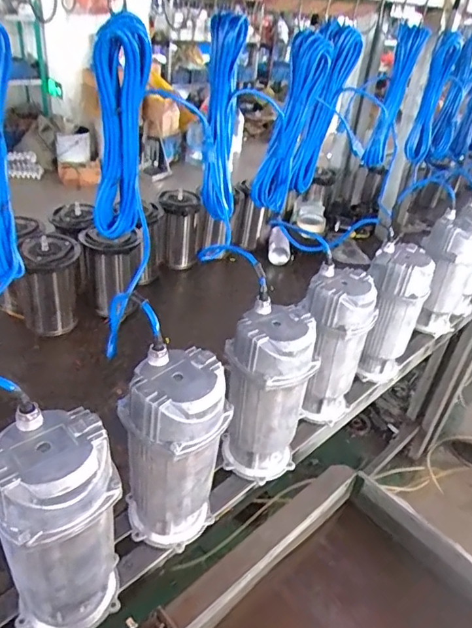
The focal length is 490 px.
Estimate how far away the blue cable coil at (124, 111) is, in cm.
79.7
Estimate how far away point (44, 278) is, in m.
1.062
